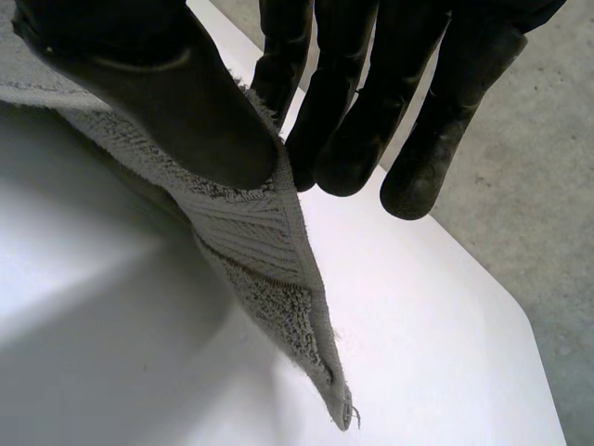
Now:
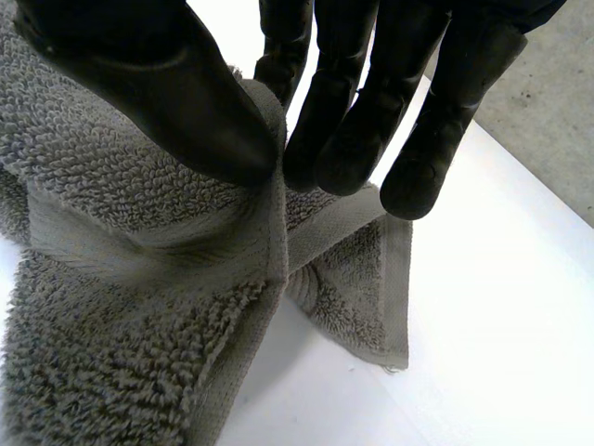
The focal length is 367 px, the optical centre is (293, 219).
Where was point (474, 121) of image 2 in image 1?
hidden
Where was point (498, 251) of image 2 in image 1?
[366, 240]
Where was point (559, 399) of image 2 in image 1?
[411, 350]
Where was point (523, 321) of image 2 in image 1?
[386, 294]
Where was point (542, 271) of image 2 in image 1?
[400, 256]
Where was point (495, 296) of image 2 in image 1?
[364, 276]
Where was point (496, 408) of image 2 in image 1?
[365, 361]
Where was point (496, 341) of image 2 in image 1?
[364, 310]
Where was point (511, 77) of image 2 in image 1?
hidden
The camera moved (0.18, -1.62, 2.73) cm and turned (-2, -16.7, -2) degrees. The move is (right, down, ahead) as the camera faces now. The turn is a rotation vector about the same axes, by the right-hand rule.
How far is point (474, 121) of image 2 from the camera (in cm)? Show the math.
In image 1: hidden, so can't triangulate
Estimated depth ≈ 62.0 cm
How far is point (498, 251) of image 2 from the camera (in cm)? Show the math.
In image 1: (366, 240)
Lens distortion: small
Without the rotation = (366, 240) rotated by (2, 16.7, 2) degrees = (487, 233)
Shift in y = 233 - 251 = -18 px
Pixels from centre = 233 - 219 = 14 px
Depth = (focal length * move down - pixels from centre * move ahead) / shift = (367 * (-1.62) - 14 * 2.73) / (-18) = (-594.54 - 38.22) / (-18) = -632.76 / (-18) = 35.2 cm
